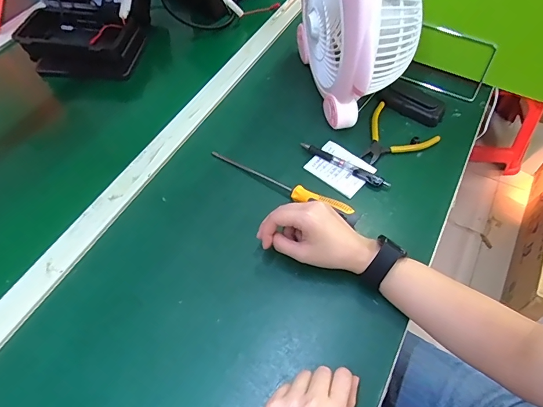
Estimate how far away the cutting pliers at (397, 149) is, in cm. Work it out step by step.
Edge pixels: (377, 104), (439, 142)
Physical size parallel to the image plane ~ 11.1 cm
Size in the image = sqrt((439 - 377)**2 + (142 - 104)**2) = 73 px
Focal length ~ 400 px
Depth = focal length * physical size / size in the image = 400 * 11.1 / 73 = 60.8 cm
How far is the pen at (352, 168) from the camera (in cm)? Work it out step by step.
Edge pixels: (301, 145), (389, 187)
Physical size parallel to the image plane ~ 14.4 cm
Size in the image = sqrt((389 - 301)**2 + (187 - 145)**2) = 98 px
Depth = focal length * physical size / size in the image = 400 * 14.4 / 98 = 58.8 cm
